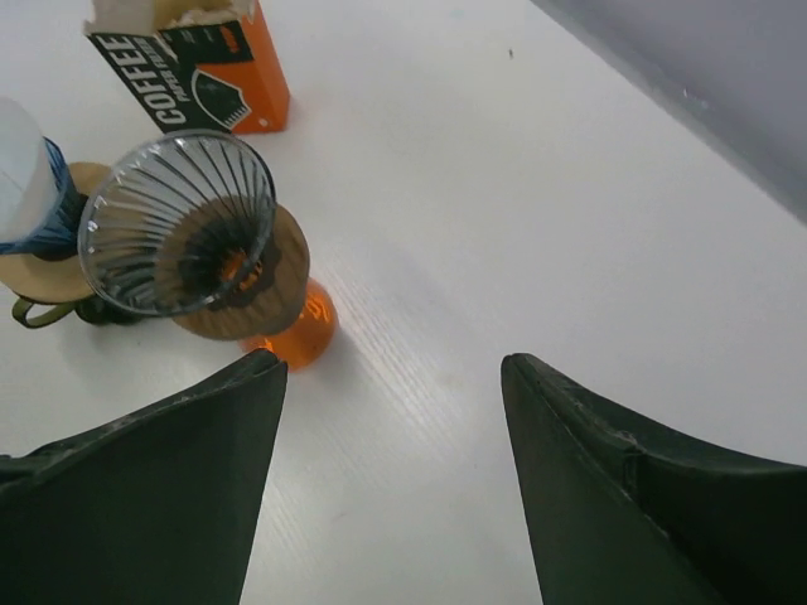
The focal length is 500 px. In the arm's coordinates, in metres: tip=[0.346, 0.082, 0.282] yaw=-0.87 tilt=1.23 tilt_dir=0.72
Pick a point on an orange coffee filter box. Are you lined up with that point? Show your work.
Orange coffee filter box: pixel (197, 62)
Going straight down, the gripper lands at: (413, 438)
Gap right in the picture ~ -0.187 m
Gap up in the picture ~ 0.313 m
Picture right, in the arm's axes = (cos(yaw), sin(yaw)) = (cos(-0.87), sin(-0.87)) = (0.645, -0.764)
Picture up, in the arm's axes = (-sin(yaw), cos(yaw)) = (0.764, 0.645)
Move = gap right * picture right + gap up * picture up = -0.187 * (0.645, -0.764) + 0.313 * (0.764, 0.645) = (0.119, 0.345) m
Goal = tip + move = (0.346, 0.082) + (0.119, 0.345) = (0.465, 0.427) m
Length of the move = sqrt(0.119**2 + 0.345**2) = 0.365 m
Lined up (within 0.02 m)? 0.365 >= 0.02, so no
